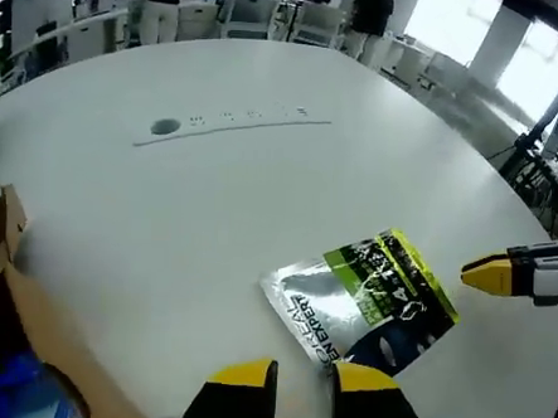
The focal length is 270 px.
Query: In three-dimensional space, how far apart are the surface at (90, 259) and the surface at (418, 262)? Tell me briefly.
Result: The distance from the surface at (90, 259) to the surface at (418, 262) is 308 millimeters.
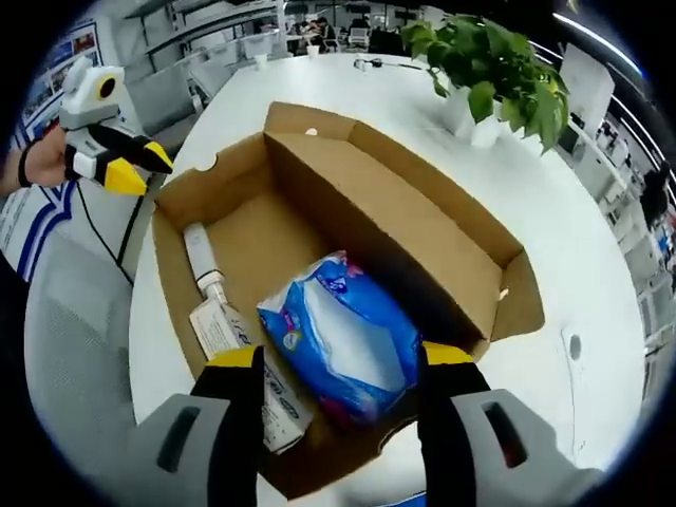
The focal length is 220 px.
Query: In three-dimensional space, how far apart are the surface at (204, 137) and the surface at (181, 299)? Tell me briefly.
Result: The distance from the surface at (204, 137) to the surface at (181, 299) is 445 millimeters.
